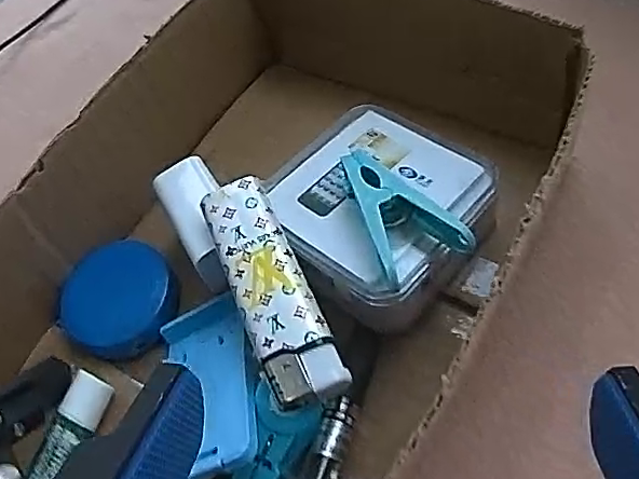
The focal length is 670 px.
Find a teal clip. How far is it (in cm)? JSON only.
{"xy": [388, 203], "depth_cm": 21.6}
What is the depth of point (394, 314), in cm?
21.5
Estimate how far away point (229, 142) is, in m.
0.30
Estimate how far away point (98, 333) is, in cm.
23.2
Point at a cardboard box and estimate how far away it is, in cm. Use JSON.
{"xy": [261, 62], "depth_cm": 31.9}
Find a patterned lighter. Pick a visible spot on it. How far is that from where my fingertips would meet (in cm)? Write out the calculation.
Where the fingertips would meet: at (399, 383), depth: about 12.9 cm
Patterned lighter: at (280, 310), depth: about 19.7 cm
Forward = object depth - fingertip depth = 19.7 - 12.9 = 6.8 cm
Right of the fingertips: about -3.5 cm
Down from the fingertips: about -0.3 cm
Distance = sqrt(forward^2 + right^2 + down^2) = sqrt(6.8^2 + (-3.5)^2 + (-0.3)^2) = 7.7 cm
